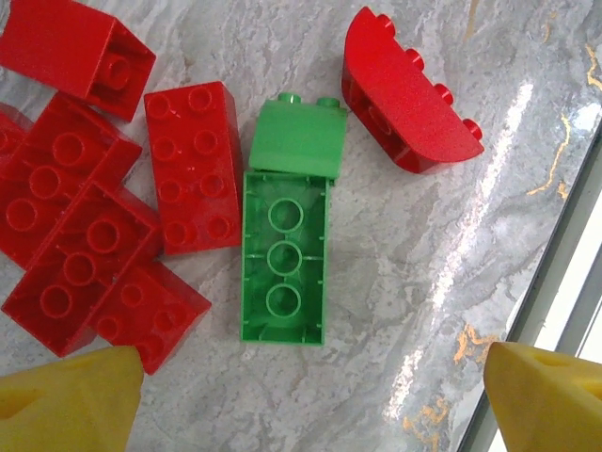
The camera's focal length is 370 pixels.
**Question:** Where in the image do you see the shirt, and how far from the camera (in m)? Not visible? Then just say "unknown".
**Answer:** unknown

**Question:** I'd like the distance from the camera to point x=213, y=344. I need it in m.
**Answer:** 0.161

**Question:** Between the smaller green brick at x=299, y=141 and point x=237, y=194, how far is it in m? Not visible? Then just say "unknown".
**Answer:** 0.031

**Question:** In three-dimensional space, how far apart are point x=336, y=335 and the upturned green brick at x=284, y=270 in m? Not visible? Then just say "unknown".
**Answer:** 0.040

